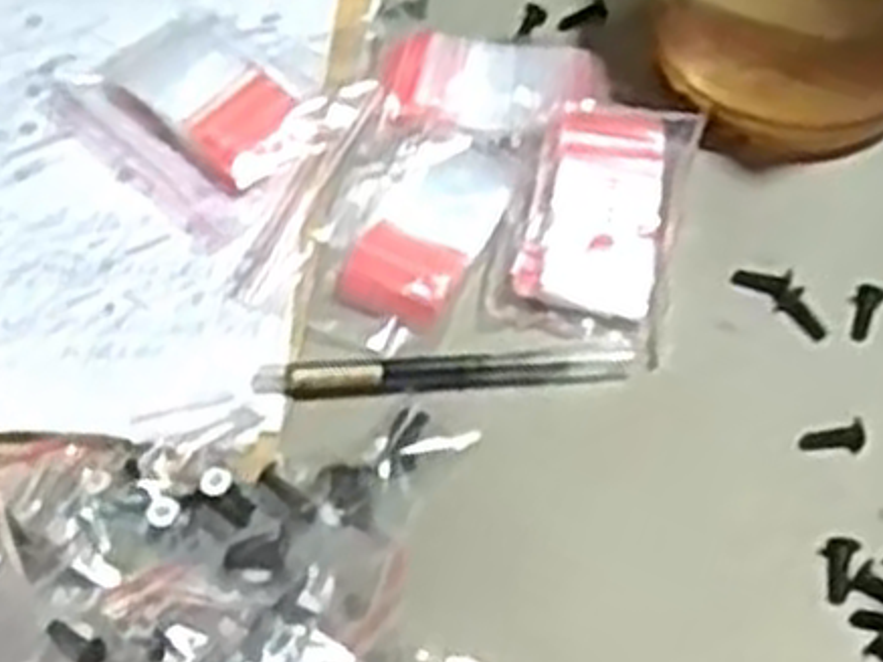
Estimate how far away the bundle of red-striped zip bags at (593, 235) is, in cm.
61.8
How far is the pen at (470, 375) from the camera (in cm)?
58.6
